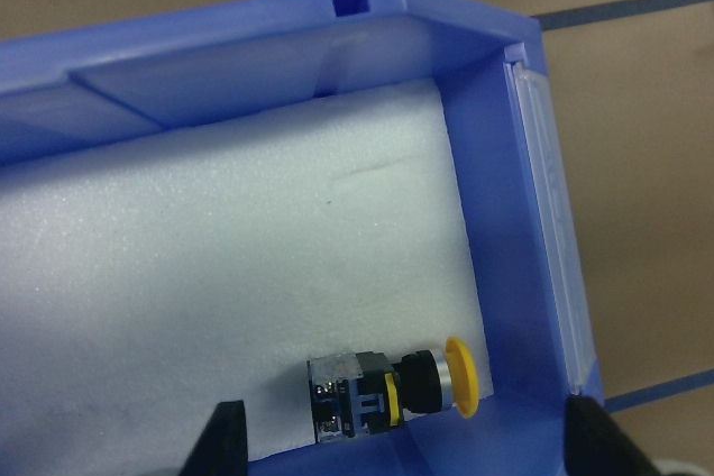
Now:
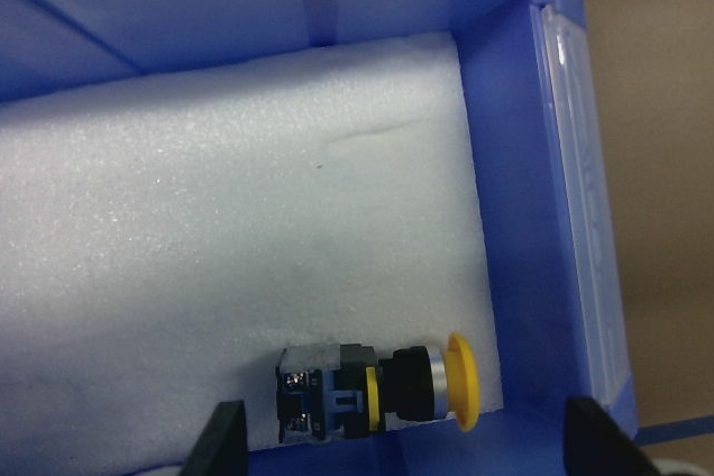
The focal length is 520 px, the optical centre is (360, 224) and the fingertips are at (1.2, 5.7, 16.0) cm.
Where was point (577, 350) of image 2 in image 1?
[554, 344]
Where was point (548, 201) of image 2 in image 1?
[525, 223]
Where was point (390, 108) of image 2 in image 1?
[386, 147]
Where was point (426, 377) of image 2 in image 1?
[433, 376]
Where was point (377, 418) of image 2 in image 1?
[397, 415]
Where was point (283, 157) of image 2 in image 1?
[297, 196]
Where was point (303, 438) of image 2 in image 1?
[334, 437]
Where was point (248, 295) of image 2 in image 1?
[273, 318]
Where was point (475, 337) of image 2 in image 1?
[467, 337]
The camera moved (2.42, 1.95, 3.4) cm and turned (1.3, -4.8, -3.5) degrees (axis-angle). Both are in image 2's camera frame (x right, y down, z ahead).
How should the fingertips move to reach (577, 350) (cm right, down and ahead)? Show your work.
Same point in image 1: (554, 344)
Lens distortion: small
Without the rotation = (554, 344) rotated by (-1.3, 4.8, 3.5) degrees = (598, 374)
Disparity in y = 374 - 350 = 24 px
Pixels from centre = 374 - 224 = 150 px
Depth = (focal length × move down - pixels from centre × move ahead) / disparity = (520 × 1.95 - 150 × 3.4) / 24 = (1014 - 510) / 24 = 504 / 24 = 21.0 cm
Right of the camera = (x - centre x) × depth / focal length = (577 - 360) × 21.0 / 520 = 8.8 cm
Down from the camera = (y - centre y) × depth / focal length = (350 - 224) × 21.0 / 520 = 5.1 cm
From the fingertips = (right, down, depth) - fingertips = (8.8, 5.1, 21.0) - (1.2, 5.7, 16.0) = (7.6, -0.6, 5.0) cm
If I closed now, would that point be between the fingertips? no
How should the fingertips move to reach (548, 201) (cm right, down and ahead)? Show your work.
Same point in image 1: (525, 223)
Lens distortion: small
Without the rotation = (525, 223) rotated by (-1.3, 4.8, 3.5) degrees = (574, 247)
Disparity in y = 247 - 201 = 46 px
Pixels from centre = 247 - 224 = 23 px
Depth = (focal length × move down - pixels from centre × move ahead) / disparity = (520 × 1.95 - 23 × 3.4) / 46 = (1014 - 78.2) / 46 = 935.8 / 46 = 20.3 cm
Right of the camera = (x - centre x) × depth / focal length = (548 - 360) × 20.3 / 520 = 7.3 cm
Down from the camera = (y - centre y) × depth / focal length = (201 - 224) × 20.3 / 520 = -0.9 cm
From the fingertips = (right, down, depth) - fingertips = (7.3, -0.9, 20.3) - (1.2, 5.7, 16.0) = (6.1, -6.6, 4.3) cm
If I closed now, would that point be between the fingertips? no
